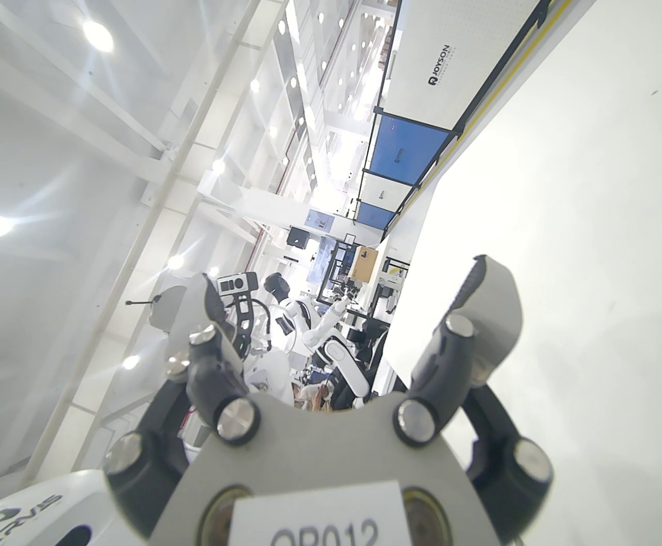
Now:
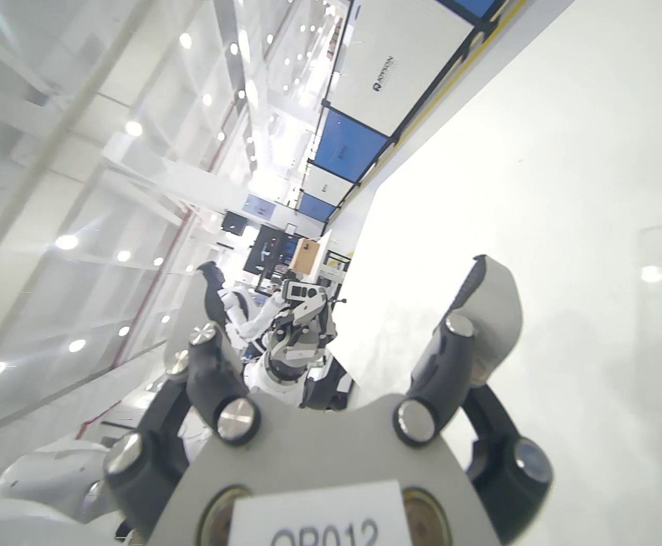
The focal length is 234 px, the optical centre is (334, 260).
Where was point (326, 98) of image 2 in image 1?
[378, 105]
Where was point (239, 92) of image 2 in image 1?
[299, 119]
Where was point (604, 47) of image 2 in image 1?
out of view
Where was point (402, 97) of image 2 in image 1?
[464, 85]
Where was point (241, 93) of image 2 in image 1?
[300, 120]
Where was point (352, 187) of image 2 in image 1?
[412, 191]
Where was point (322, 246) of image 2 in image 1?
[380, 253]
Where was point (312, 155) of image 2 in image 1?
[367, 165]
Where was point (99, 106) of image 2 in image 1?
[194, 152]
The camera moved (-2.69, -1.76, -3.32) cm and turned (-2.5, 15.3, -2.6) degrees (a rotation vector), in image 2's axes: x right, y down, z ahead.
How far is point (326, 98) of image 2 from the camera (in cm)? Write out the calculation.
Match in image 1: (378, 105)
Lens distortion: small
With the camera's turn undone = (378, 105) rotated by (2.5, -15.3, 2.6) degrees = (323, 94)
Parallax in y = 94 - 98 = -4 px, too small to triangulate
Estimated depth ≈ 272.6 cm
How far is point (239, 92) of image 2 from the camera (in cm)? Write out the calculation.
Match in image 1: (299, 119)
Lens distortion: small
With the camera's turn undone = (299, 119) rotated by (2.5, -15.3, 2.6) degrees = (236, 90)
Parallax in x = 236 - 239 = -3 px, too small to triangulate
Estimated depth ≈ 611.8 cm
